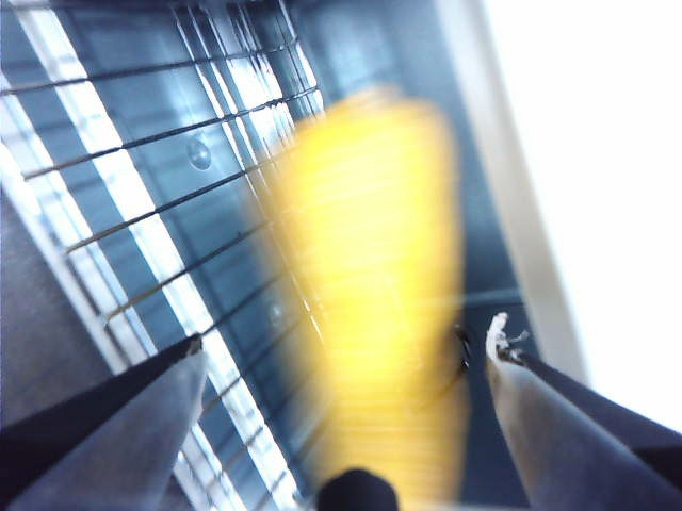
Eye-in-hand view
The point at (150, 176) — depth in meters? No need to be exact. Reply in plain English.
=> Roughly 0.25m from the viewpoint.
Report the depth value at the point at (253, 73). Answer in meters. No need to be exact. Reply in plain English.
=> Maybe 0.30m.
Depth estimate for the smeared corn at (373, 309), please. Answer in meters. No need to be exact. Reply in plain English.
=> I'd say 0.24m.
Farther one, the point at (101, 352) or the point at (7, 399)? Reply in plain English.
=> It's the point at (101, 352).
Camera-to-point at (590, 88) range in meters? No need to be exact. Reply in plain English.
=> I'd estimate 0.20m.
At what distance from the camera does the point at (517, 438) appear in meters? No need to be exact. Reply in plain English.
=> Maybe 0.11m.
